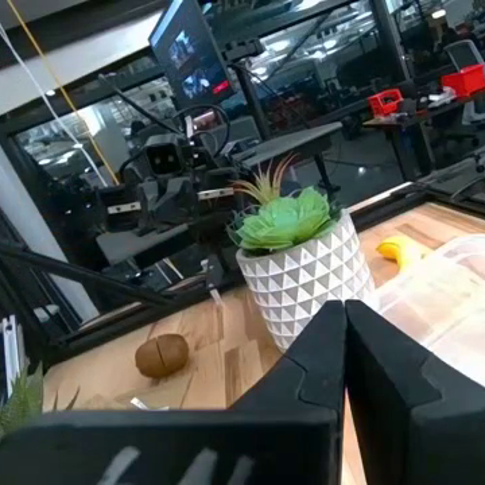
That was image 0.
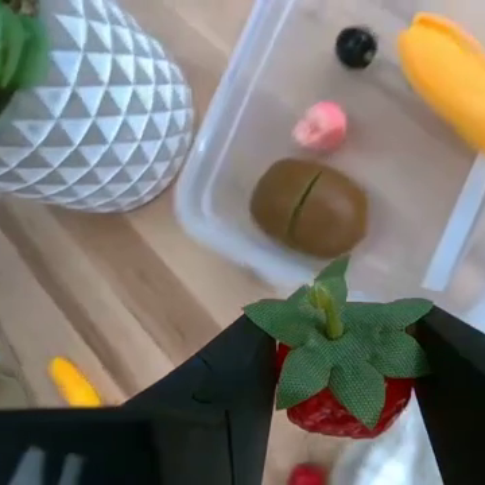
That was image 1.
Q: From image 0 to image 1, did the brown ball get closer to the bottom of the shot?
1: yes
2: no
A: 2
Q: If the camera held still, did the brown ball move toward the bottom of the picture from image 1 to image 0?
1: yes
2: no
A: 1
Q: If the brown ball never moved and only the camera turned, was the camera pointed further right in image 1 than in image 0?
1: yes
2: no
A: 2
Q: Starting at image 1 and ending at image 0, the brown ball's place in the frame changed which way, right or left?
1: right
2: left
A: 2
